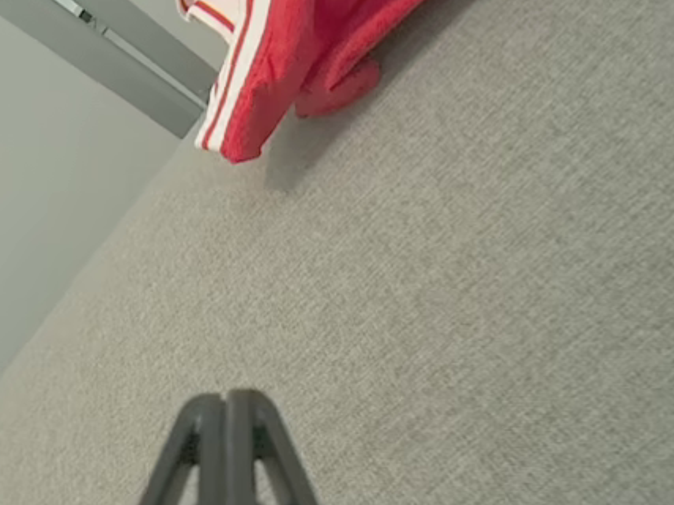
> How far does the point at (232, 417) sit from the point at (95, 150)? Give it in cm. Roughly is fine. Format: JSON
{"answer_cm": 71}
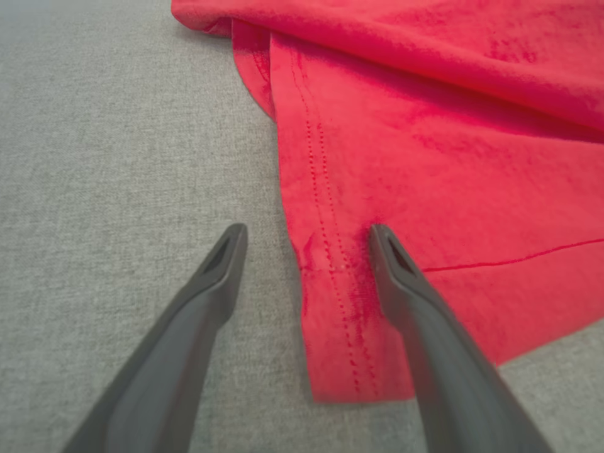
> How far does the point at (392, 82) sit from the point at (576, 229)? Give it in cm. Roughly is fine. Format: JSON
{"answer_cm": 11}
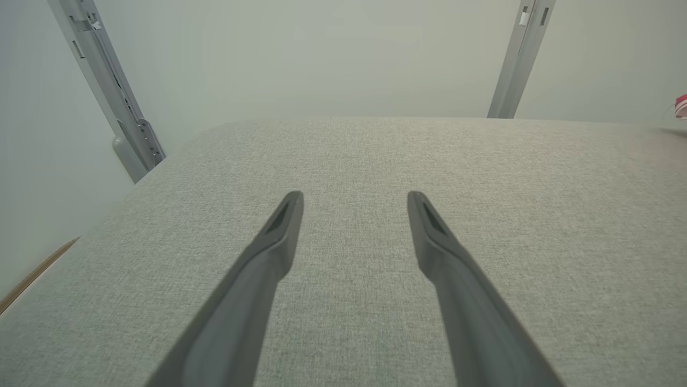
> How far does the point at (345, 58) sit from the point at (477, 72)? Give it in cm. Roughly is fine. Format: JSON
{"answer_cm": 32}
